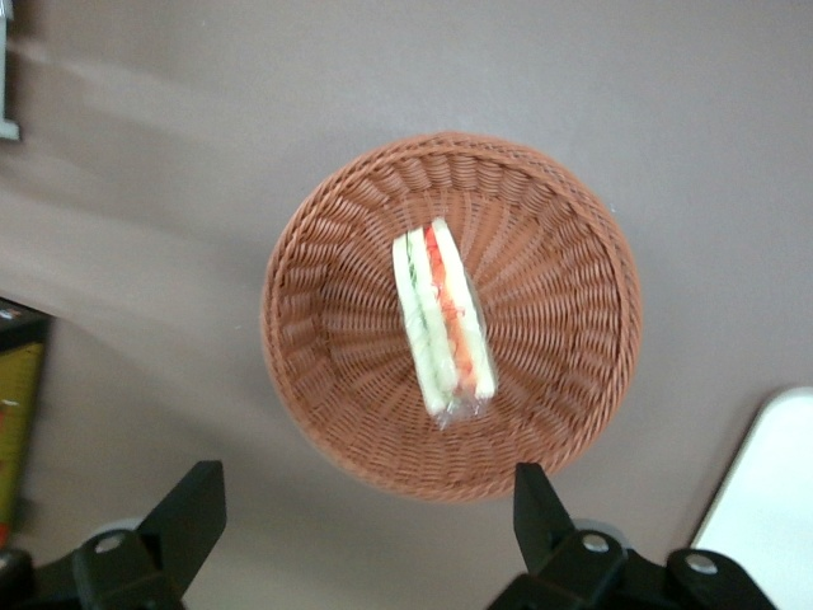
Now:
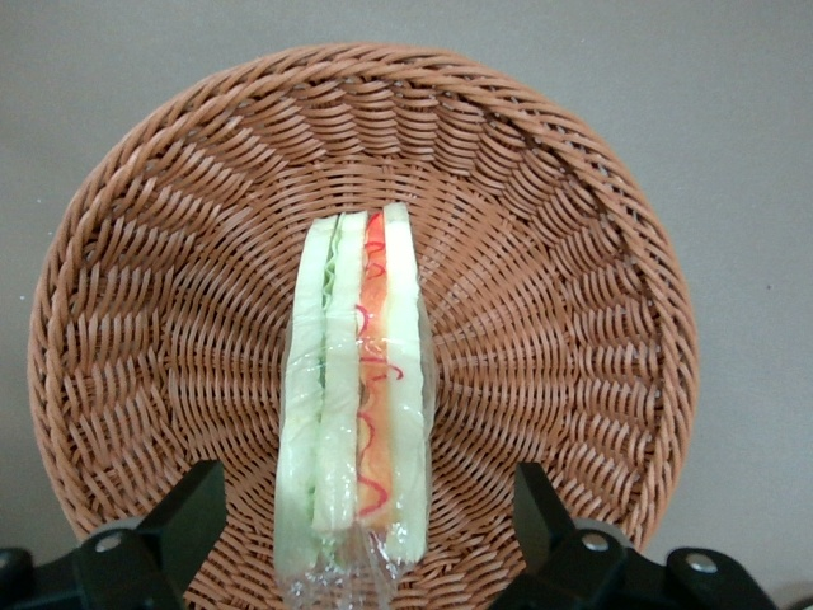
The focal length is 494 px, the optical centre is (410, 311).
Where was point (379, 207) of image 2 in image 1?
[428, 222]
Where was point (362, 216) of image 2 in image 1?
[420, 231]
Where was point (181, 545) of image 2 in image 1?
on the gripper
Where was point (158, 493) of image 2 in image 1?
[344, 418]
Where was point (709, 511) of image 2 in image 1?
[687, 357]
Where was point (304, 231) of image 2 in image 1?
[388, 247]
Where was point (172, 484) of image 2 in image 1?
[349, 412]
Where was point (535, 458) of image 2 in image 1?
[560, 348]
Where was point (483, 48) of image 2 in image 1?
[466, 106]
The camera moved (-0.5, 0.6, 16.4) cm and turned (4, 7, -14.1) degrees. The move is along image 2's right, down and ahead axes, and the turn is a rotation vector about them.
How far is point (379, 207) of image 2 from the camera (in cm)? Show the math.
Same point in image 1: (428, 222)
Lens distortion: small
Without the rotation = (428, 222) rotated by (-4, -7, 14.1) degrees = (385, 256)
Shift in y = 256 - 207 = 49 px
Pixels from centre = 256 - 311 = -55 px
Depth = (focal length * move down - pixels from centre * move ahead) / shift = (494 * 0.6 - (-55) * 16.4) / 49 = (296.4 - (-902)) / 49 = 1198.4 / 49 = 24.5 cm
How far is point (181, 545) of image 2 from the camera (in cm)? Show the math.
Same point in image 1: it moves with the camera, so can't triangulate
Depth: about 12.0 cm
